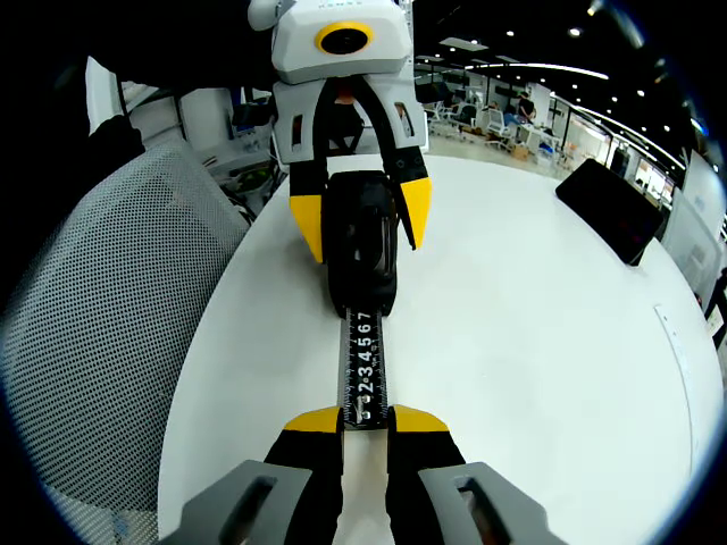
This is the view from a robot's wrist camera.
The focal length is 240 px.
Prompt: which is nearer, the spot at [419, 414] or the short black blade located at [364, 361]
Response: The spot at [419, 414] is closer to the camera.

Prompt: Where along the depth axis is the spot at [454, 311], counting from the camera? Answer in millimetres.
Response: 173 mm.

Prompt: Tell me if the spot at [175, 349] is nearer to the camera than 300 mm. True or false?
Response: true

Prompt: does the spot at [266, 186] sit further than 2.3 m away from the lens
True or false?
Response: false

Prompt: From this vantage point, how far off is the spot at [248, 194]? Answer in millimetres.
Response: 1249 mm or so.

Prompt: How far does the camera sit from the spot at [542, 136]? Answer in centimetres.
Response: It's roughly 282.3 cm from the lens.

